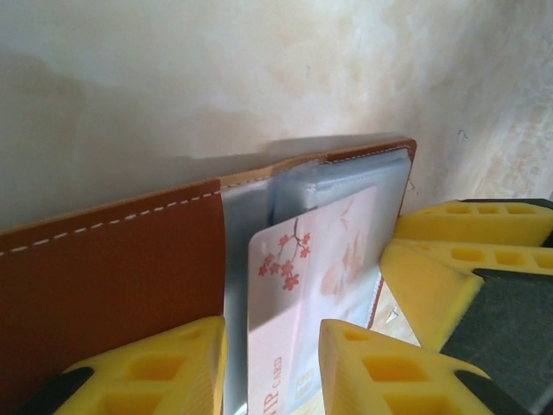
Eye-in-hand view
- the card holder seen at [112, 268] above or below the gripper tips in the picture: above
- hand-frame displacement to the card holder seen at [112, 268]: 1.3 inches left, 1.2 inches up and 0.5 inches back
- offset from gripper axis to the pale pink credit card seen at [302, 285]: 0.3 inches right and 0.2 inches up
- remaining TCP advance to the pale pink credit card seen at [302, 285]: 0.5 inches
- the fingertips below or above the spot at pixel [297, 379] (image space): above
